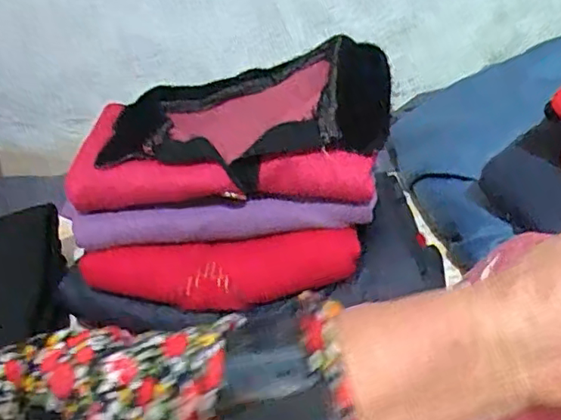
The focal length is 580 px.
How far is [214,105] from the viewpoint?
0.623 metres

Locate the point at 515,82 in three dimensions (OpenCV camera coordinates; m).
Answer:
(0.302, -0.164, 0.742)

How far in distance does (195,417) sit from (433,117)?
698 millimetres

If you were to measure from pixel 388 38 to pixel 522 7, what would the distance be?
0.275m

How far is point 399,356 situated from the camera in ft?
0.796

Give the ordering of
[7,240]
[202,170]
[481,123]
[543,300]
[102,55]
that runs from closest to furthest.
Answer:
1. [543,300]
2. [202,170]
3. [7,240]
4. [481,123]
5. [102,55]

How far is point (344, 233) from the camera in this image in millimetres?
541

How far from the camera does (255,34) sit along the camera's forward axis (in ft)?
3.747

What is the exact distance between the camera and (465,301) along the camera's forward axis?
0.242m

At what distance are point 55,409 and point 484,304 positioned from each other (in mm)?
178

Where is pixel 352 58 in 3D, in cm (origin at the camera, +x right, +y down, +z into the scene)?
(6.5, -13.7, 52.1)

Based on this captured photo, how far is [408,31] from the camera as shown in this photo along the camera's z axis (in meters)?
0.978

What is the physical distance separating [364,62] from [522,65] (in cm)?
36.8

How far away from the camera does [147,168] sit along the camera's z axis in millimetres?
523

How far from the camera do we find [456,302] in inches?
9.55

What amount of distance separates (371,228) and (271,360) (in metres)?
0.486

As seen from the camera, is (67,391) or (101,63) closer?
(67,391)

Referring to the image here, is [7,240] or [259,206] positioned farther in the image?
[7,240]

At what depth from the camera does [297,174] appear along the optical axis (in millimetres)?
506

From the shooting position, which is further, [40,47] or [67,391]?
[40,47]

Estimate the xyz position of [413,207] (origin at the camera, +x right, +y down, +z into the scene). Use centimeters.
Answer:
(17.5, -0.3, 75.5)

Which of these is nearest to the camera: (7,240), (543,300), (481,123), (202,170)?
(543,300)

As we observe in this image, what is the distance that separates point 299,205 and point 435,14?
2.092ft
